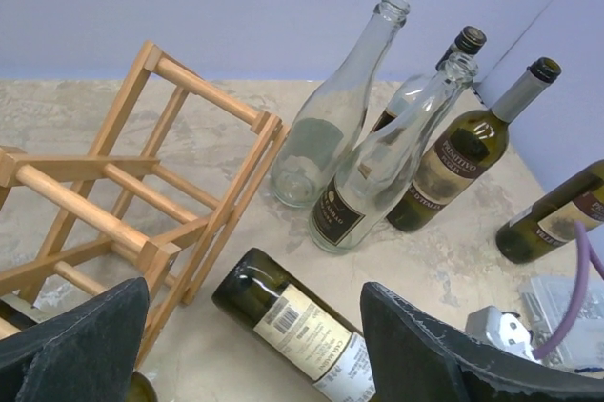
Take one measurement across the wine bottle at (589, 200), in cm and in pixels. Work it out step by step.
Physical size ≈ 7.4 cm
Opposite edges: (575, 174), (602, 223)
Apparent size = √((602 − 575)² + (223 − 174)²) = 56 px
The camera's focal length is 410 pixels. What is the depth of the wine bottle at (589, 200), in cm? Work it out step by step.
Depth = focal length × physical size / apparent size = 410 × 7.4 / 56 = 54.2 cm
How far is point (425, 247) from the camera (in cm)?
63.8
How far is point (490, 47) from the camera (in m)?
0.87
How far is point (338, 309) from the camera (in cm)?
53.9
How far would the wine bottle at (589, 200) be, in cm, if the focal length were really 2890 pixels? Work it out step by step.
Depth = focal length × physical size / apparent size = 2890 × 7.4 / 56 = 381.9 cm
